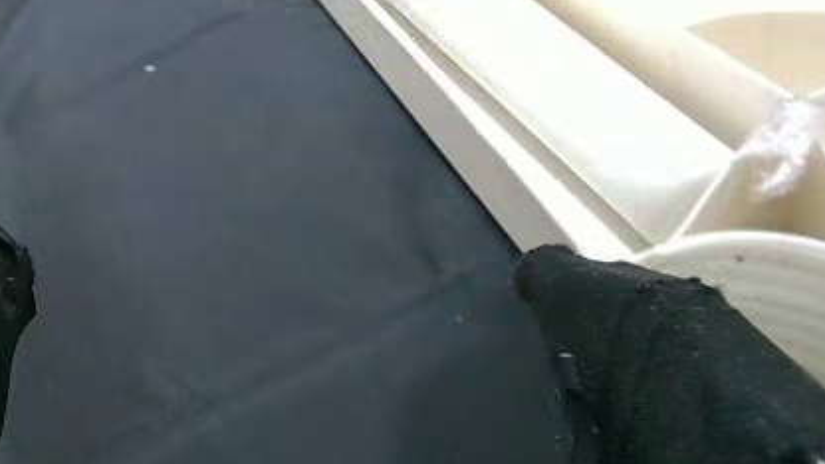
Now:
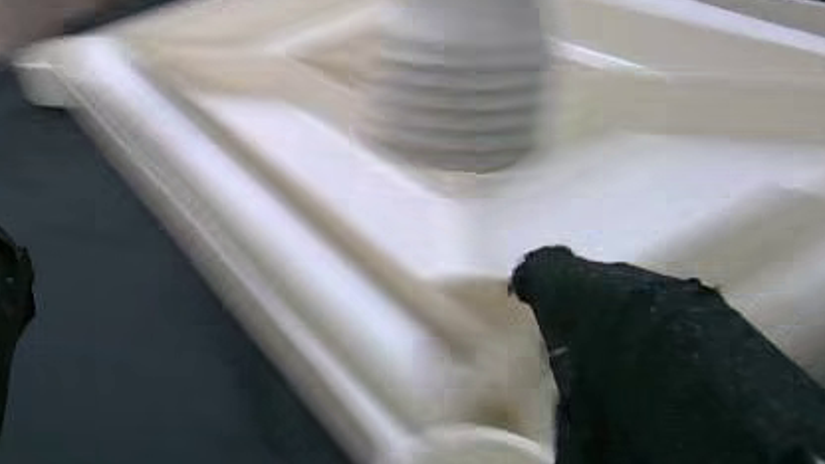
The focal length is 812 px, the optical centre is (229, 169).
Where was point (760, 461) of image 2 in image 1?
on the gripper
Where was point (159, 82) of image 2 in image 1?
out of view
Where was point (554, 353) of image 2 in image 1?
on the gripper
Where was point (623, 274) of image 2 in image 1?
on the gripper
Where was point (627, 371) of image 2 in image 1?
on the gripper
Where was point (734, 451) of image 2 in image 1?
on the gripper
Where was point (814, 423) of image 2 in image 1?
on the gripper
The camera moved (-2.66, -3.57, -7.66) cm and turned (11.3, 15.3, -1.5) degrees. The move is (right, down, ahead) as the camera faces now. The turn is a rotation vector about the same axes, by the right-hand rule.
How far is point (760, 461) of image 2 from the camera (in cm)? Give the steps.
Same point in image 1: it moves with the camera, so can't triangulate
Depth by eye ~ 6.3 cm
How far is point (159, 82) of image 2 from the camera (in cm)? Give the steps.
Same point in image 1: out of view, so can't triangulate
Depth by eye ~ 51.2 cm
